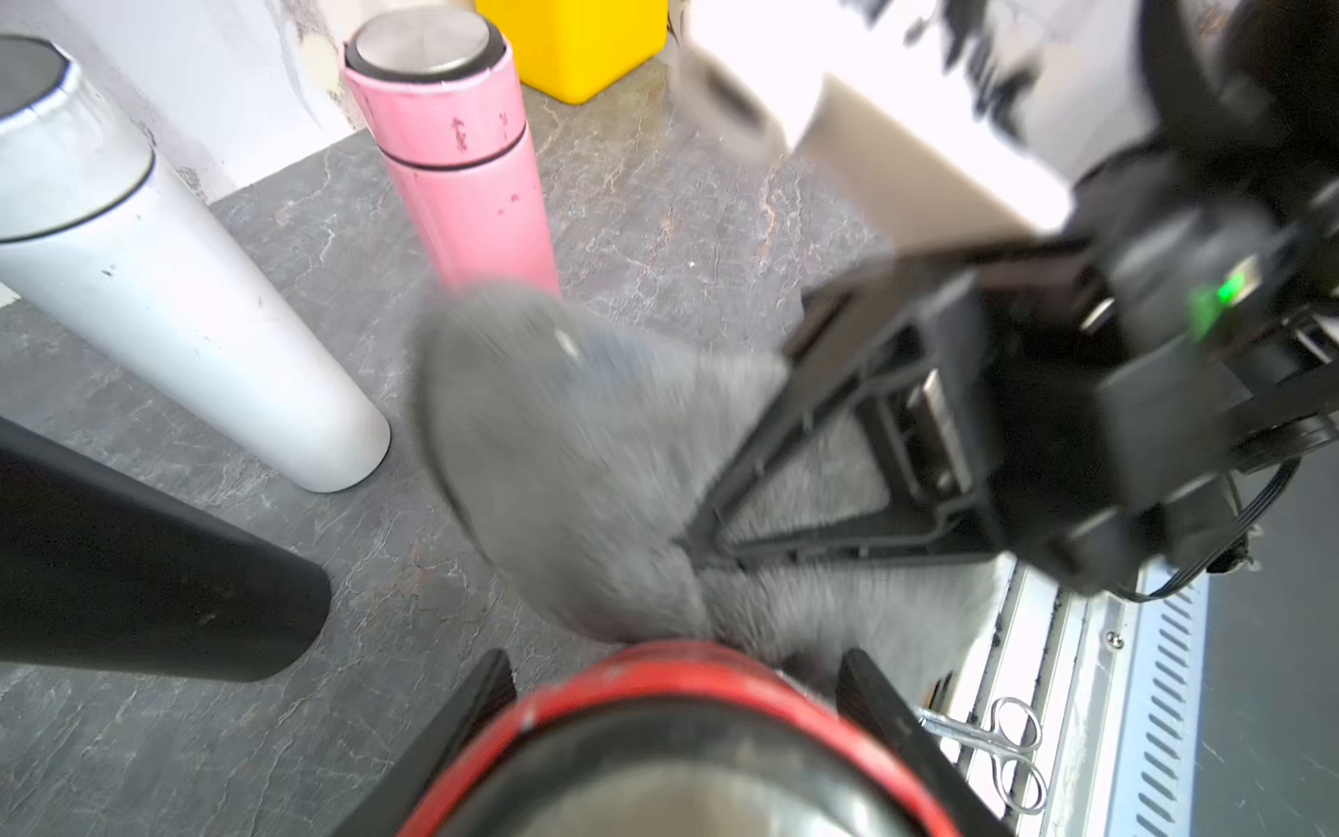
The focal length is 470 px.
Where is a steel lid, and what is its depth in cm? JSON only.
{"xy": [429, 42], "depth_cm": 17.8}
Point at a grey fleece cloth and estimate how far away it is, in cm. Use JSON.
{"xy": [583, 425], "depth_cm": 11.1}
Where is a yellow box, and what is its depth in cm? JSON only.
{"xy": [579, 42], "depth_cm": 52.1}
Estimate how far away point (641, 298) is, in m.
0.420
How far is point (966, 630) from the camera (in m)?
0.137
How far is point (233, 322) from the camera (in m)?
0.205
